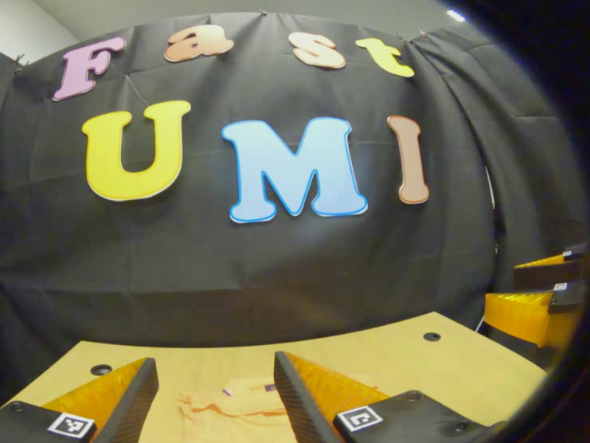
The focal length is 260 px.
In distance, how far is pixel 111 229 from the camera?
544 millimetres

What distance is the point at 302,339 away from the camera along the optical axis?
0.67 metres

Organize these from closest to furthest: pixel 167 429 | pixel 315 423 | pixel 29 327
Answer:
pixel 315 423 < pixel 167 429 < pixel 29 327

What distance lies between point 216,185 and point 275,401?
578 millimetres

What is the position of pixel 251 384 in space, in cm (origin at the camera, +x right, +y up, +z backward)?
(-6.3, -38.7, -43.2)

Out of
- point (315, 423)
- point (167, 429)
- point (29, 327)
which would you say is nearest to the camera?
point (315, 423)

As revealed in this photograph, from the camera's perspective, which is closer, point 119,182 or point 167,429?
point 167,429

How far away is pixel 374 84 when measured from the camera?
2.373ft

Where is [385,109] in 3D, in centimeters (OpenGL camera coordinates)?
(32.6, 40.4, -72.4)

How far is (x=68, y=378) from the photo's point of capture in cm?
30.6

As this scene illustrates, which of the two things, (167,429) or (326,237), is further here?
(326,237)

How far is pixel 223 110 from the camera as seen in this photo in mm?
614

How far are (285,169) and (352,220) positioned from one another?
233 millimetres

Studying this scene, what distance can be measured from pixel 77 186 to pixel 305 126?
0.67 meters

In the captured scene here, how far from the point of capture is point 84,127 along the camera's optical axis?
0.52 metres

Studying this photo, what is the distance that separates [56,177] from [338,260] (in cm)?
87.3

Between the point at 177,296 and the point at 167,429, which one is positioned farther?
the point at 177,296

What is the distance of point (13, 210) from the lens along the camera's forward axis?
443mm

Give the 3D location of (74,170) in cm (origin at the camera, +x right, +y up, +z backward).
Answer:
(-60.4, 19.1, -51.2)

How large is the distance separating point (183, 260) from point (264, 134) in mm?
428

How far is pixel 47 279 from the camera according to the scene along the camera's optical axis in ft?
1.58

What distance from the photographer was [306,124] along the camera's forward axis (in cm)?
65.9

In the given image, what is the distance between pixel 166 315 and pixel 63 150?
2.147ft
